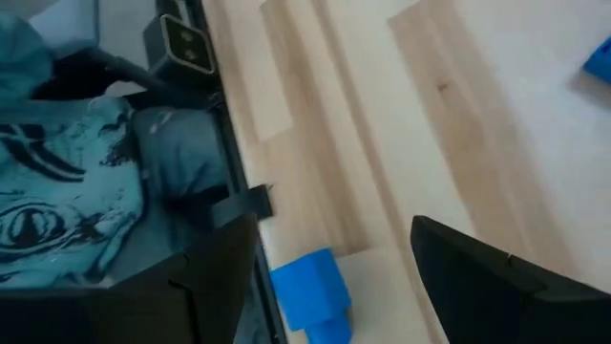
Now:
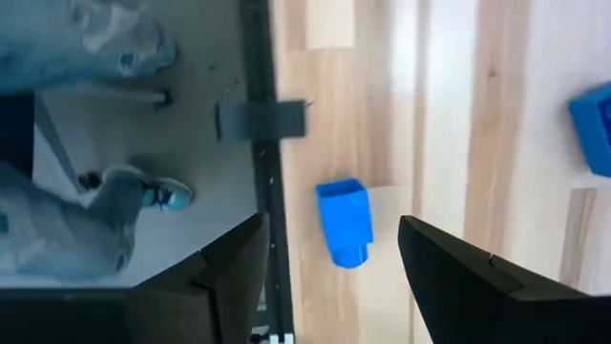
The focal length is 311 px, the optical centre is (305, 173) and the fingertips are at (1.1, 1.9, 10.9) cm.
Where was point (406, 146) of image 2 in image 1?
[372, 203]
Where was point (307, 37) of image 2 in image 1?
[258, 131]
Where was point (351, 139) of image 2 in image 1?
[314, 207]
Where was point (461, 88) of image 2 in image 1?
[410, 112]
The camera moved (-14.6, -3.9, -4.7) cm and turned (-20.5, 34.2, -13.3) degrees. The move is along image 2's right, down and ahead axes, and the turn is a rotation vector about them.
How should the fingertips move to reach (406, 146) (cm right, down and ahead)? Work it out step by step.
Same point in image 1: (372, 203)
Lens distortion: small
Corrected for the turn = (372, 203) rotated by (20.5, -34.2, 13.3) degrees = (183, 78)
Parallax in x = 183 − 406 = -223 px
Pixels from centre = 183 − 305 = -122 px
Depth = (focal length × move right − pixels from centre × move ahead) ÷ parallax = (311 × (-14.6) − (-122) × (-4.7)) ÷ (-223) = (-4540.6 − 573.4) ÷ (-223) = -5114 ÷ (-223) = 22.9 cm
Right of the camera = (x − centre x) × depth ÷ focal length = (406 − 305) × 22.9 ÷ 311 = 7.4 cm
Down from the camera = (y − centre y) × depth ÷ focal length = (146 − 173) × 22.9 ÷ 311 = -2.0 cm
Offset = (right, down, depth) − fingertips = (7.4, -2.0, 22.9) − (1.1, 1.9, 10.9) = (6.3, -3.9, 12.0) cm
Between the fingers? no
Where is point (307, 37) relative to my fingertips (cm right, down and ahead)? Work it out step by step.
Same point in image 1: (258, 131)
Lens distortion: small
Corrected for the turn = (258, 131) rotated by (20.5, -34.2, 13.3) degrees = (23, -84)
Parallax in x = 23 − 307 = -284 px
Pixels from centre = 23 − 305 = -282 px
Depth = (focal length × move right − pixels from centre × move ahead) ÷ parallax = (311 × (-14.6) − (-282) × (-4.7)) ÷ (-284) = (-4540.6 − 1325.4) ÷ (-284) = -5866 ÷ (-284) = 20.7 cm
Right of the camera = (x − centre x) × depth ÷ focal length = (307 − 305) × 20.7 ÷ 311 = 0.1 cm
Down from the camera = (y − centre y) × depth ÷ focal length = (37 − 173) × 20.7 ÷ 311 = -9.1 cm
Offset = (right, down, depth) − fingertips = (0.1, -9.1, 20.7) − (1.1, 1.9, 10.9) = (-1.0, -11.0, 9.8) cm
Between the fingers? no
